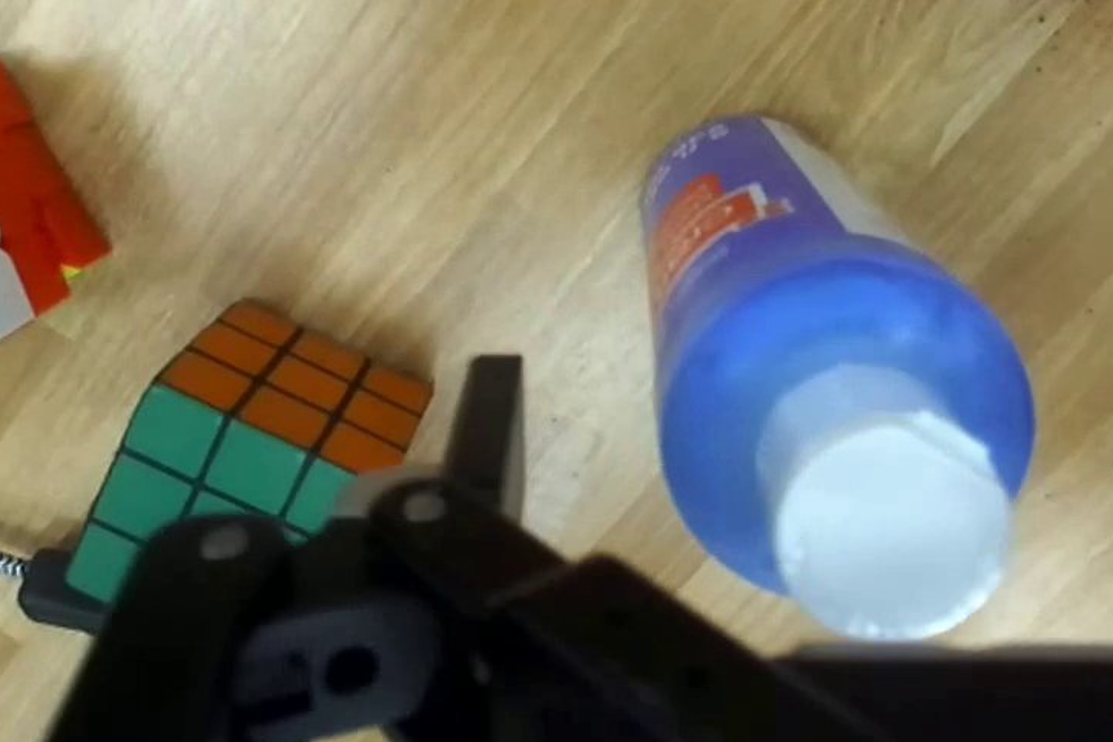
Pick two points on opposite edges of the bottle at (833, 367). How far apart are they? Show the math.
Physical size: about 4.8 cm
Endpoints: (685, 525), (935, 261)
Size in the image = sqrt((935 - 685)^2 + (525 - 261)^2) = 364 px
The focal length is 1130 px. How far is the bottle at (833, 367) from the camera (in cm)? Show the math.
Depth = focal length * physical size / size in the image = 1130 * 4.8 / 364 = 14.9 cm
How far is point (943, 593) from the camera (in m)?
0.13
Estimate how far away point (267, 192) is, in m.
0.28
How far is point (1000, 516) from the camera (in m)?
0.12
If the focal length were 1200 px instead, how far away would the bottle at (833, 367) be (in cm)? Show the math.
Depth = focal length * physical size / size in the image = 1200 * 4.8 / 364 = 15.8 cm
